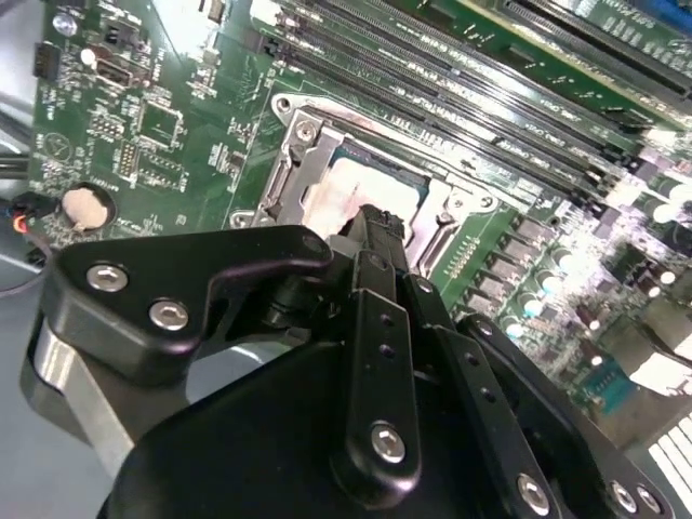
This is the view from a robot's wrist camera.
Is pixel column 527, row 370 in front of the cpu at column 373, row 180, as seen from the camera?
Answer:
yes
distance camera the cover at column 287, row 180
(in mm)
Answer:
about 180 mm
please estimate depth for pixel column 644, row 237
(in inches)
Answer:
about 7.4 in
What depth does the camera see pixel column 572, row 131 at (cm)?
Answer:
about 16.7 cm
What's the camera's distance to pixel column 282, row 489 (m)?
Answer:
about 0.057 m
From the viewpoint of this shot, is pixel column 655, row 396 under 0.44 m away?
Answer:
yes
